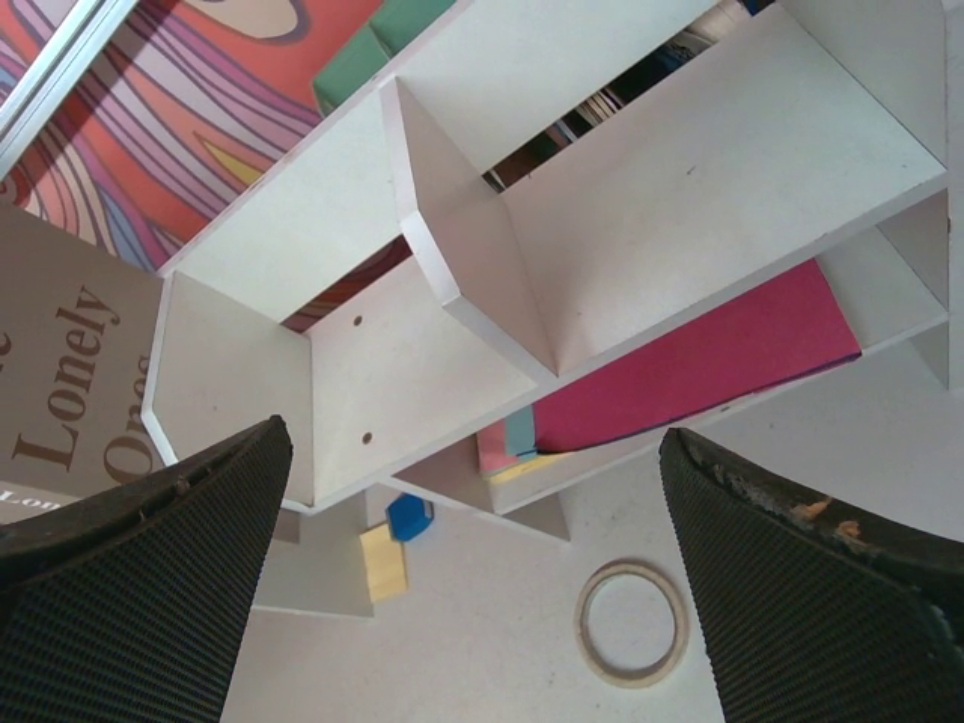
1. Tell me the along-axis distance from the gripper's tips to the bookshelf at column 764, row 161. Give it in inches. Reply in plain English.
The axial distance from the jaws to the bookshelf at column 764, row 161 is 6.9 inches.
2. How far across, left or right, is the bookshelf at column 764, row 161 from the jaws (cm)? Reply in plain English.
Measured left/right from the fingertips, the bookshelf at column 764, row 161 sits 13.5 centimeters right.
